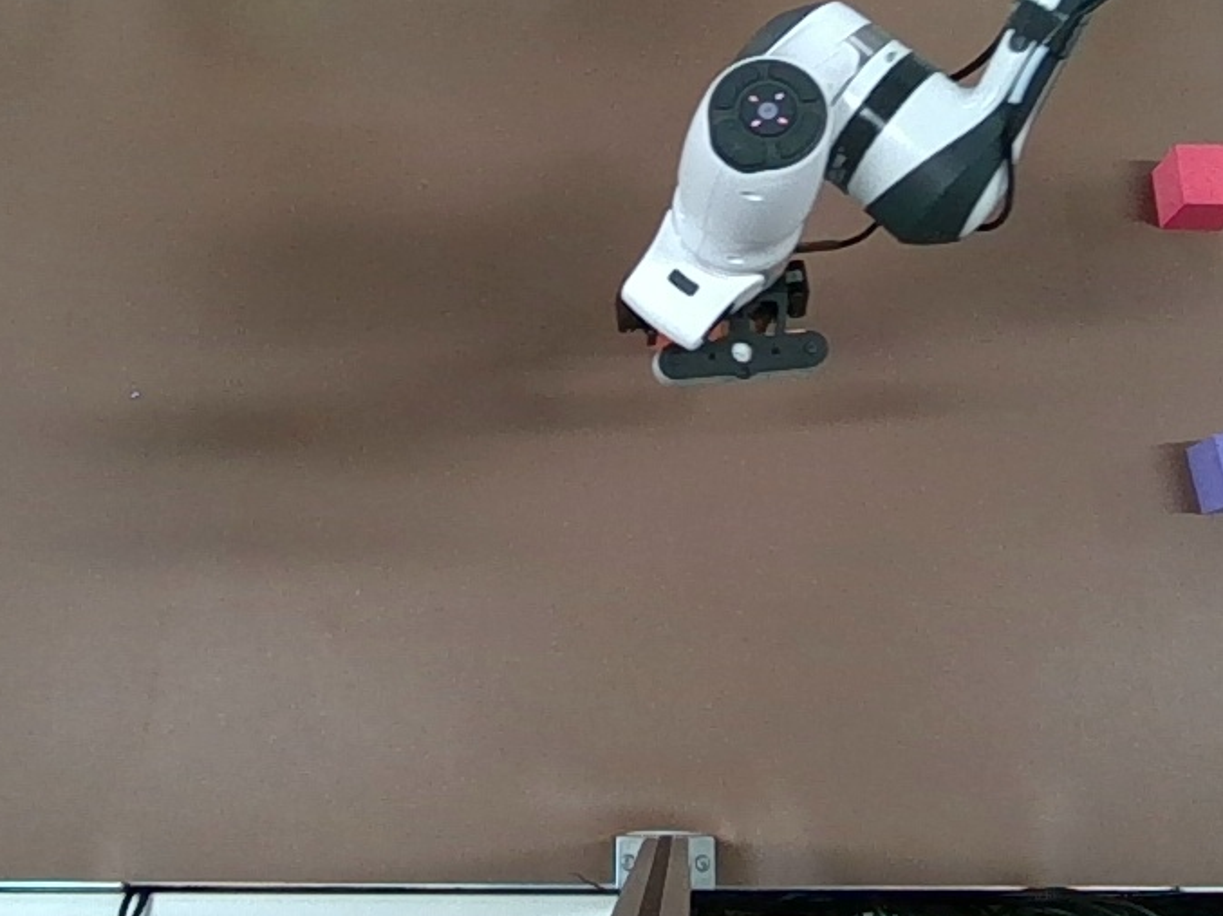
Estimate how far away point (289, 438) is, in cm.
109.7
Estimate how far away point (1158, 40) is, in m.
1.219
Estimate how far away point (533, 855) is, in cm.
96.8
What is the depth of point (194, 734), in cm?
100.4
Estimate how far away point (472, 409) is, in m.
1.099
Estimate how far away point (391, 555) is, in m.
1.056
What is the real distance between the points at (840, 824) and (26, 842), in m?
0.668
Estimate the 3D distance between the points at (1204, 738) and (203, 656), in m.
0.849
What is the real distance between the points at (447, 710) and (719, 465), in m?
0.315
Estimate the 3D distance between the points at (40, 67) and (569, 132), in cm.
55.8
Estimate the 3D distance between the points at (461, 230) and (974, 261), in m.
0.499
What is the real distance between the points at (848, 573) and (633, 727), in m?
0.225
